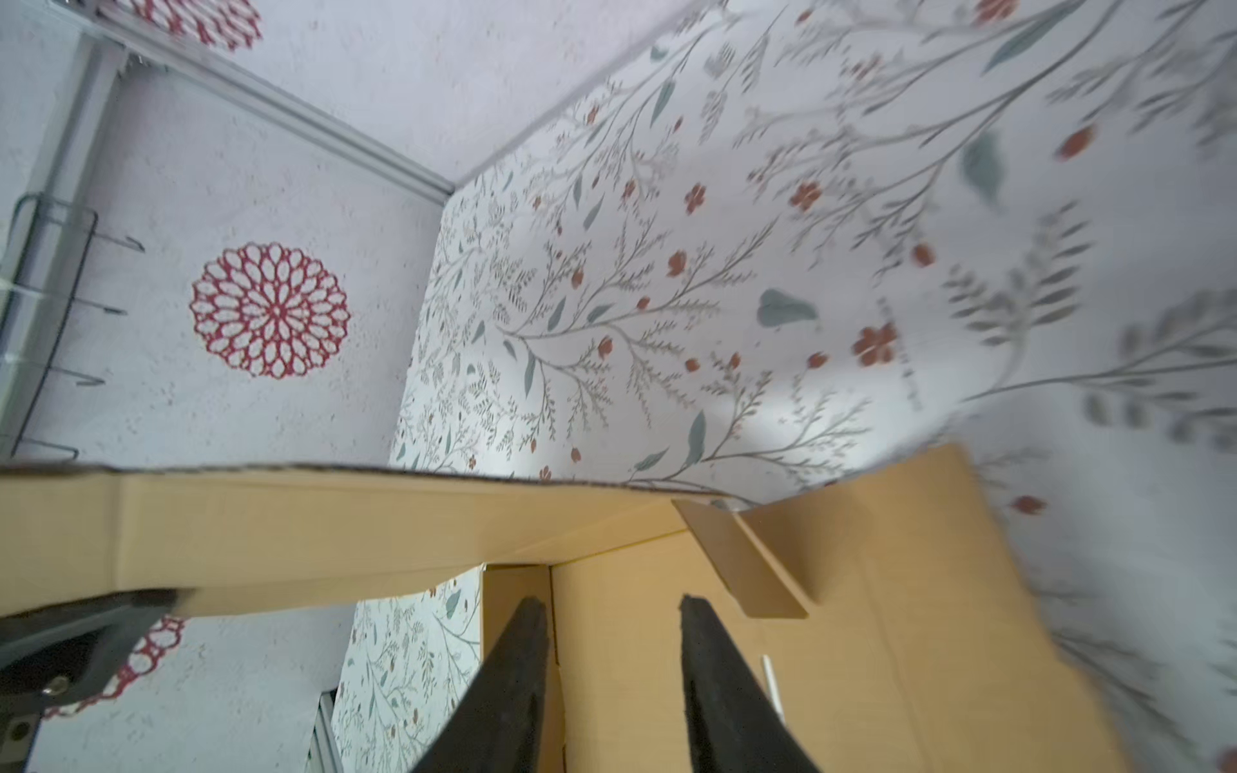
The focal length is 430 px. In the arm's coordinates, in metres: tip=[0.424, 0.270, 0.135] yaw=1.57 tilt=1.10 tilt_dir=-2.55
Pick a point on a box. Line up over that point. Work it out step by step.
Box: pixel (861, 581)
Spot straight below the gripper: (841, 596)
Error right in the picture ≈ 0.008 m
Error up in the picture ≈ 0.005 m
Picture right, in the arm's axes = (cos(yaw), sin(yaw)) = (cos(1.57), sin(1.57)) = (0.001, 1.000)
Picture up, in the arm's axes = (-sin(yaw), cos(yaw)) = (-1.000, 0.001)
Move = error right × picture right + error up × picture up = 0.008 × (0.001, 1.000) + 0.005 × (-1.000, 0.001) = (-0.005, 0.008) m
Target = tip + move = (0.424, 0.270) + (-0.005, 0.008) = (0.419, 0.278) m
Length of the move = √((-0.005)² + 0.008²) = 0.009 m
Lined up before moving (within 0.02 m)? 0.009 < 0.02, so yes
